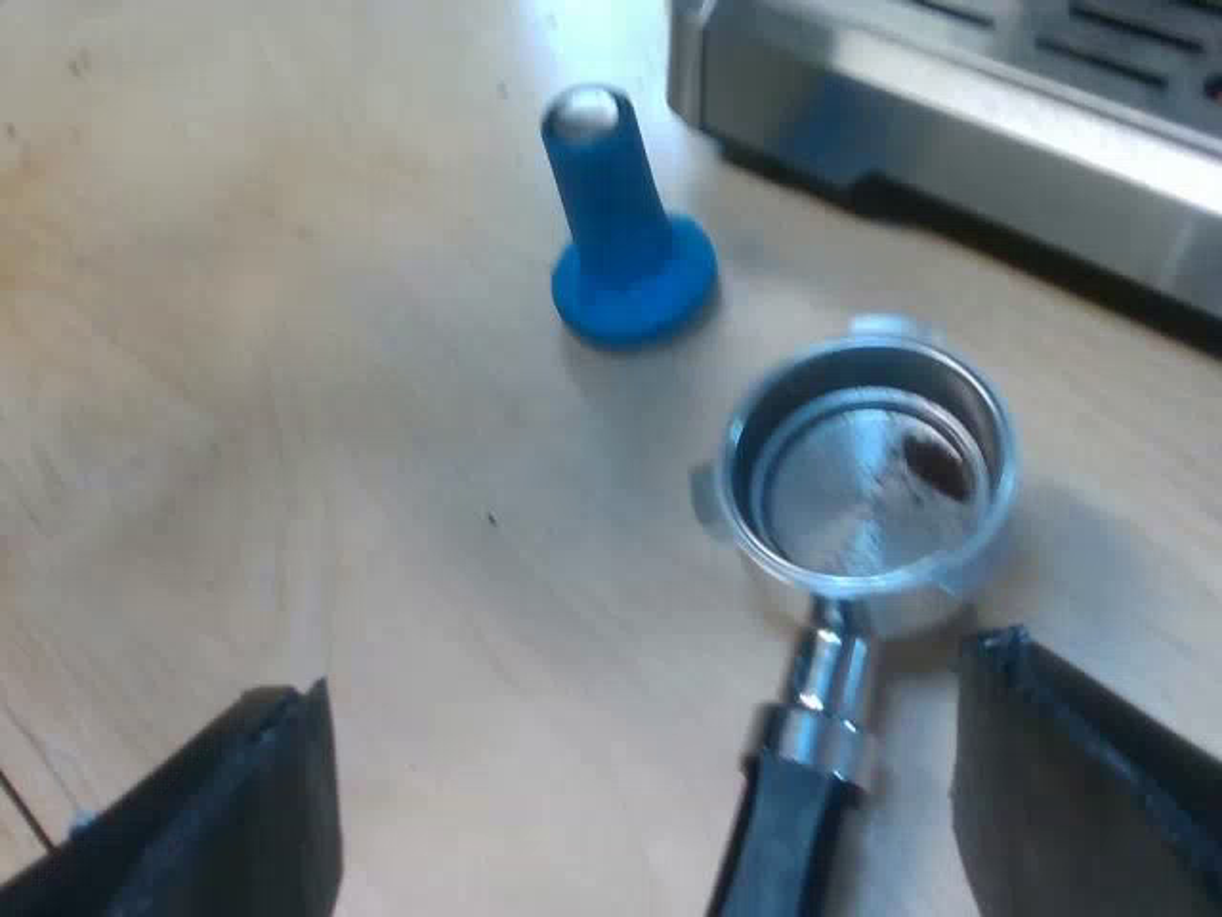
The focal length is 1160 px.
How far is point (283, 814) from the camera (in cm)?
9.6
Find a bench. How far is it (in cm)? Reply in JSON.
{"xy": [287, 383], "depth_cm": 37.2}
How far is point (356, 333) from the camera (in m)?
0.38
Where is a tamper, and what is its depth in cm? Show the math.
Position in the image: (621, 220)
Edge pixels: (621, 91), (639, 346)
Apparent span = √((639 − 621)² + (346 − 91)²) = 256 px
Actual span ≈ 7.0 cm
Depth = focal length × actual span ÷ apparent span = 1160 × 7.0 ÷ 256 = 31.7 cm
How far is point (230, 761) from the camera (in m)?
0.09
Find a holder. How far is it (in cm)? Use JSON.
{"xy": [867, 478], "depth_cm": 25.1}
